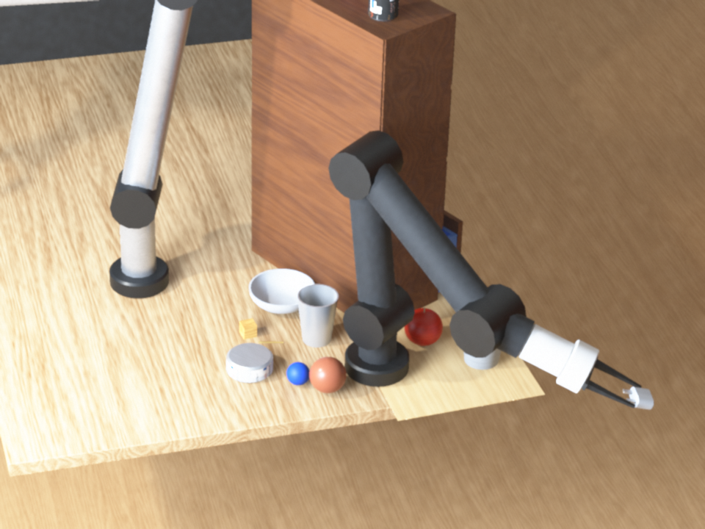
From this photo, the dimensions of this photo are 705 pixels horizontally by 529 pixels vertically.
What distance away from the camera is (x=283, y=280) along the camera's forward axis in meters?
4.085

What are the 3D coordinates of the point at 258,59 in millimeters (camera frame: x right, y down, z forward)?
(-177, -385, 3950)

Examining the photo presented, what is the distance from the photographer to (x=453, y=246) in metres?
3.577

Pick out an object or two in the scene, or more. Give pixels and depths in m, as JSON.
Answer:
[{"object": "ball", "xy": [327, 375], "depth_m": 3.778}]

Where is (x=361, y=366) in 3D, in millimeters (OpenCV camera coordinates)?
(17, 185, 3832)

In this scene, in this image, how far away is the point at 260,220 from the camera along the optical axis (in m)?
4.140

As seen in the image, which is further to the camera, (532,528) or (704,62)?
(704,62)

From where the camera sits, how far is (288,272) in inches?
160.72

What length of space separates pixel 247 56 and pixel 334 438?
0.907 m

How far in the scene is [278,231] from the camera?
4.105 metres

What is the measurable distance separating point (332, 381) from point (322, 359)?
0.151ft

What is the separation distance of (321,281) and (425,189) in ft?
0.990

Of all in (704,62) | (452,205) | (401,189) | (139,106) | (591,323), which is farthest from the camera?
(704,62)

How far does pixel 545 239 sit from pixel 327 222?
1715mm

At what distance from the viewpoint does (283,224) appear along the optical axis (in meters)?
4.084

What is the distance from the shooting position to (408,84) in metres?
3.735

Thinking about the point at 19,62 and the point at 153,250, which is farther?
the point at 19,62

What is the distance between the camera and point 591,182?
583.6 centimetres
